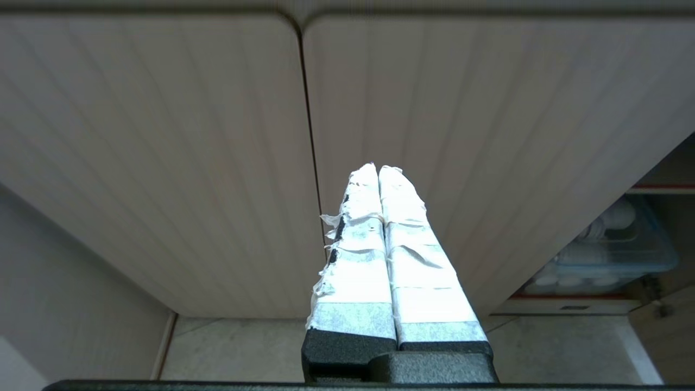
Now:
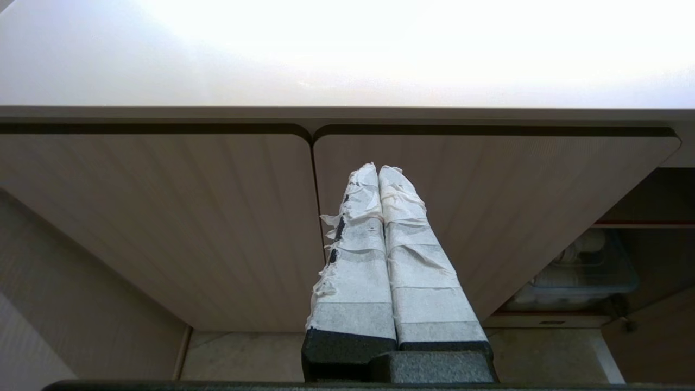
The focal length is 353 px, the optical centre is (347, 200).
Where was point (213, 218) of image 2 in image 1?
[183, 160]
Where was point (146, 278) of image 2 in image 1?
[116, 249]
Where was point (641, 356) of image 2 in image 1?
[679, 344]
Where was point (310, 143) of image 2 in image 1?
[299, 34]
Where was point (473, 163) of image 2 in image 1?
[513, 68]
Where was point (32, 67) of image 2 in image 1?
out of view
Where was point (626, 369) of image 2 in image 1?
[658, 358]
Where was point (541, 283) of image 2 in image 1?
[565, 261]
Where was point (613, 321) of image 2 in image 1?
[644, 306]
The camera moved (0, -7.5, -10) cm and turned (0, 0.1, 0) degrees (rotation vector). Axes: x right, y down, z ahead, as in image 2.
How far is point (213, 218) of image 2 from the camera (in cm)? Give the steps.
In image 1: (183, 160)
Lens distortion: small
Without the rotation = (183, 160) rotated by (0, -0.1, 0) degrees = (182, 160)
Disparity in y = 160 - 218 = -58 px
Pixels from centre = 160 - 200 = -40 px
Depth = (focal length × move down - pixels from centre × move ahead) / disparity = (353 × (-7.5) - (-40) × (-10)) / (-58) = (-2647.5 - 400) / (-58) = -3047.5 / (-58) = 52.5 cm
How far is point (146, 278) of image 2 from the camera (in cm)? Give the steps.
In image 1: (116, 249)
Lens distortion: small
Without the rotation = (116, 249) rotated by (0, -0.1, 0) degrees = (115, 249)
Disparity in x = 115 - 146 = -31 px
Pixels from centre = 115 - 347 = -232 px
Depth = (focal length × move right - pixels from centre × move ahead) / disparity = (353 × 0 - (-232) × (-10)) / (-31) = (0 - 2320) / (-31) = -2320 / (-31) = 74.8 cm
